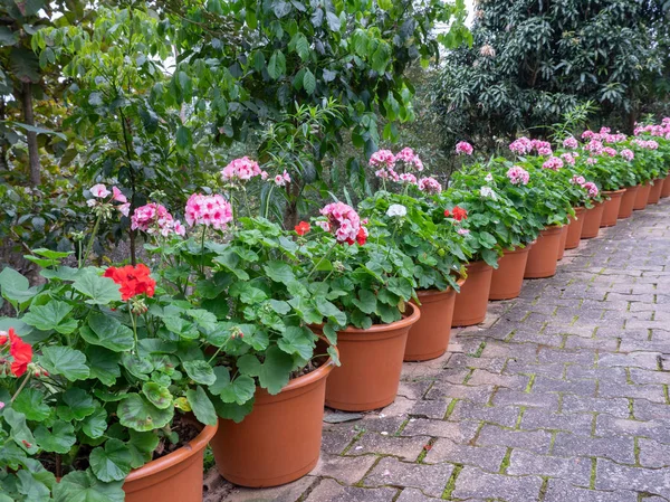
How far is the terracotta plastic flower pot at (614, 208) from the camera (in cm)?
598.0
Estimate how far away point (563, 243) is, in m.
4.623
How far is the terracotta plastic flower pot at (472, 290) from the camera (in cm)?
320.1
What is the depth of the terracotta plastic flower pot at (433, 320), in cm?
275.8
